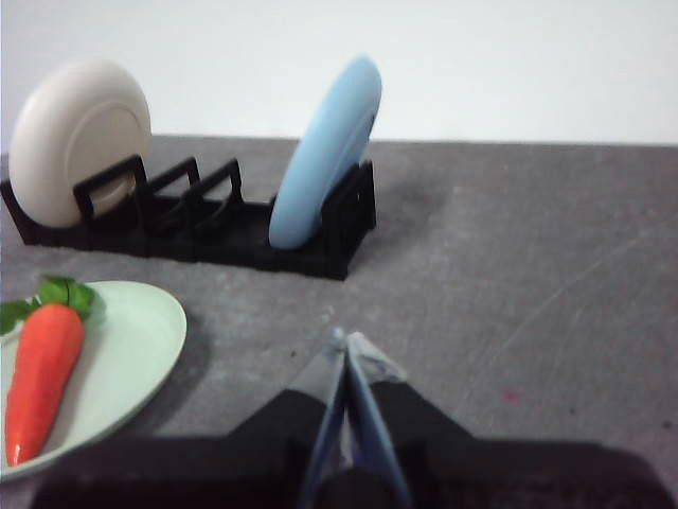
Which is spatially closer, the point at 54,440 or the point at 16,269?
the point at 54,440

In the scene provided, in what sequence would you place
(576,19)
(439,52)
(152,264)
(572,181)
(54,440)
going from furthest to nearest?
1. (439,52)
2. (576,19)
3. (572,181)
4. (152,264)
5. (54,440)

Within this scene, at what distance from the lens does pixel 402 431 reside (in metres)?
0.082

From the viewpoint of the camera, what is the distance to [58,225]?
0.525 m

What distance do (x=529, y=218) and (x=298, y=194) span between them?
276mm

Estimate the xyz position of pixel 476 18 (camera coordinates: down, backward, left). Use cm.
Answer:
(-33.1, -67.9, -18.2)

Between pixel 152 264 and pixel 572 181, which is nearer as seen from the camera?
pixel 152 264

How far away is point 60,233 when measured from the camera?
544 mm

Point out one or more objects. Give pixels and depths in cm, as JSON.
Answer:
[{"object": "plate", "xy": [118, 362], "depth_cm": 37.5}]

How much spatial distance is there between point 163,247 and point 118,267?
0.053 metres

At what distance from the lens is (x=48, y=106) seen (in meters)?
0.439

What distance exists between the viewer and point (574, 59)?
668 millimetres

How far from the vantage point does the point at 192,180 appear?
0.559m

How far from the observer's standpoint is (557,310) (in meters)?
0.389

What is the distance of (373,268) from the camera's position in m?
0.468

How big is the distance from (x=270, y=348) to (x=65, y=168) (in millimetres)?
294

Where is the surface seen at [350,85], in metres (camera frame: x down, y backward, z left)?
(-0.131, -0.373, -0.002)

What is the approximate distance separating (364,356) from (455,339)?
0.270 m
